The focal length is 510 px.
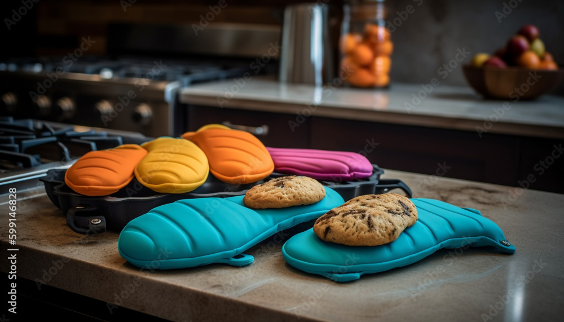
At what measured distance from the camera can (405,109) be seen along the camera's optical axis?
5.22 ft

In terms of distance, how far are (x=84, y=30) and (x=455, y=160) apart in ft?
7.71

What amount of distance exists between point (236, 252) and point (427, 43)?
6.32ft

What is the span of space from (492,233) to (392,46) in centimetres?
173

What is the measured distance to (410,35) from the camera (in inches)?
90.2

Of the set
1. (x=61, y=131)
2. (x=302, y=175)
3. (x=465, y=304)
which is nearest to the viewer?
(x=465, y=304)

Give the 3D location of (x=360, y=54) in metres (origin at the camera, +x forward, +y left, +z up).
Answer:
(2.05, -0.32, 0.43)

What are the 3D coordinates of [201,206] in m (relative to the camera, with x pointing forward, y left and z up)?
(0.60, 0.09, -0.05)

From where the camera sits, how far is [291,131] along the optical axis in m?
1.75

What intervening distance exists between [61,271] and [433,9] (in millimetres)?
2013

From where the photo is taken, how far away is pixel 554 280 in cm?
57

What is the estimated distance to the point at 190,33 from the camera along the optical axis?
8.54ft

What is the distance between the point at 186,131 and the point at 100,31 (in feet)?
4.42

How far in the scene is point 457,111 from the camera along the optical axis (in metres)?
1.57

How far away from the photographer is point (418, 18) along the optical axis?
7.40 feet

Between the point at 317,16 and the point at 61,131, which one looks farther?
the point at 317,16

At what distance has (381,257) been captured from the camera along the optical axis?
1.83 ft

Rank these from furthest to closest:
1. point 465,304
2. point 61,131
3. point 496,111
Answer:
1. point 496,111
2. point 61,131
3. point 465,304

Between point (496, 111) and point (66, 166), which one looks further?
point (496, 111)

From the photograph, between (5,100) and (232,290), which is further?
(5,100)

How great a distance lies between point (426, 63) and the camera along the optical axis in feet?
7.48

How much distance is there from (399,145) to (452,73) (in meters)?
0.81

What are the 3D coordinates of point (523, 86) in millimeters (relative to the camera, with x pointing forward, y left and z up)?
(1746, -823, 254)
